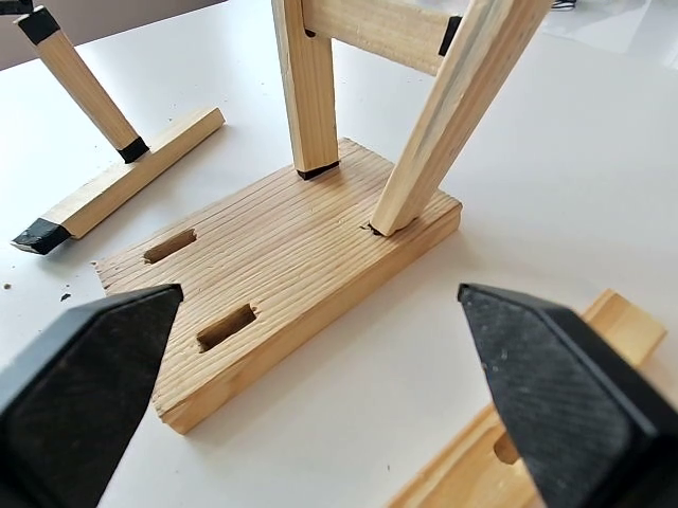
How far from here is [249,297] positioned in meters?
0.19

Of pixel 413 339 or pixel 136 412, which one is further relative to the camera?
pixel 413 339

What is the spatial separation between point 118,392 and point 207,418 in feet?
0.41

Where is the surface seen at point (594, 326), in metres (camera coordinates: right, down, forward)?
(0.138, 0.029, 0.170)

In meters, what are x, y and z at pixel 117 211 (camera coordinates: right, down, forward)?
(-0.201, -0.057, 0.300)

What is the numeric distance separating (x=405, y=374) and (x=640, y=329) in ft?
0.41

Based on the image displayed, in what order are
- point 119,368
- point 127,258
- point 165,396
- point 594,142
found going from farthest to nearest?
point 594,142, point 127,258, point 165,396, point 119,368

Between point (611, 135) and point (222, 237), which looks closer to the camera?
point (222, 237)

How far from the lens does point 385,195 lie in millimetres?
199

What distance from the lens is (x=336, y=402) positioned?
0.581 ft

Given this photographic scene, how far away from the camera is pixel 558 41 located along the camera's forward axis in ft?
1.45

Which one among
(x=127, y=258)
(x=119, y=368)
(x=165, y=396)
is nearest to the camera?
(x=119, y=368)

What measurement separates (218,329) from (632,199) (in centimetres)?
32.4

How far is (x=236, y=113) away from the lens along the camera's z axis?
1.303ft

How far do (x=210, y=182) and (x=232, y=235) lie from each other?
117 millimetres

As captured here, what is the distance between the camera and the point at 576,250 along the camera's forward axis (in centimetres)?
22.8

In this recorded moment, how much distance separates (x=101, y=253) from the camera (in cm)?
26.5

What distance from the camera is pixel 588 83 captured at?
0.37 m

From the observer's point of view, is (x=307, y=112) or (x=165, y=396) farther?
(x=307, y=112)

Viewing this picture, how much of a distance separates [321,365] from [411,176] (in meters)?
0.12

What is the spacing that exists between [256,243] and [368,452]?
14.4 cm

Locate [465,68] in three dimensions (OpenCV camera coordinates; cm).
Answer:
(5.6, -8.6, 13.6)

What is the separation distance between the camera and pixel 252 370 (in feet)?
0.59
